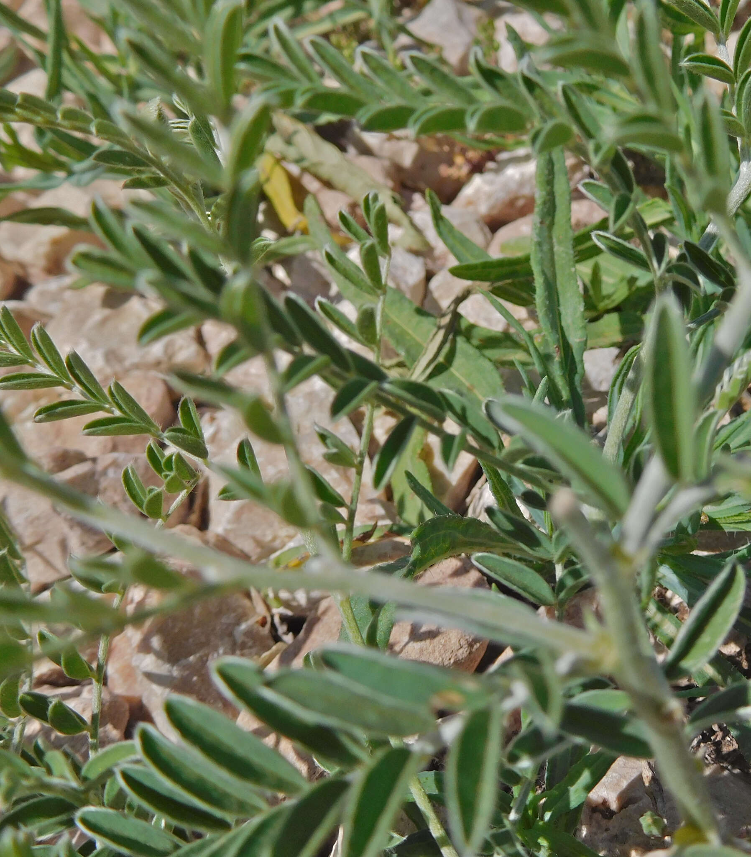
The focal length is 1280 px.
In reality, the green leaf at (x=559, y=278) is 0.008 metres wide.
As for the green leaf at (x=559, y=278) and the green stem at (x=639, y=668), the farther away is the green leaf.
